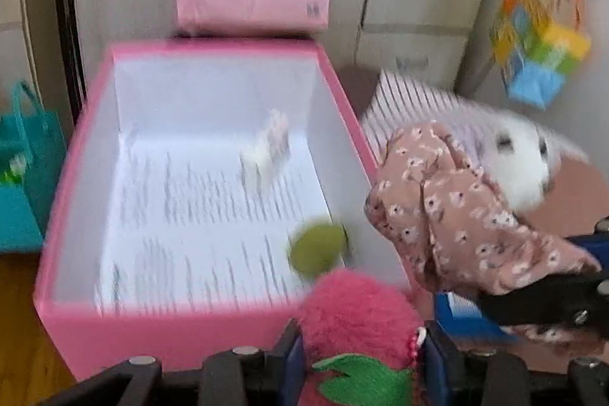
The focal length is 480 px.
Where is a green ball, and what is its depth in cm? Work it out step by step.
Position in the image: (317, 251)
Edges: (289, 264), (346, 231)
Size in the image = sqrt((346 - 289)^2 + (264 - 231)^2) = 66 px
Physical size: about 5.1 cm
Depth = focal length * physical size / size in the image = 480 * 5.1 / 66 = 37.1 cm
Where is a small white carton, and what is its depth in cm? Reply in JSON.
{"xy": [266, 149], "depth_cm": 41.3}
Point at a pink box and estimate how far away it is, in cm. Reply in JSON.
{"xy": [177, 330], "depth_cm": 21.8}
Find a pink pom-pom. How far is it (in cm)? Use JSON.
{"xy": [359, 317], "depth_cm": 14.2}
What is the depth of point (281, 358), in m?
0.11
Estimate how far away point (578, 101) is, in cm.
92.0
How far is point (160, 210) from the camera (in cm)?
39.0
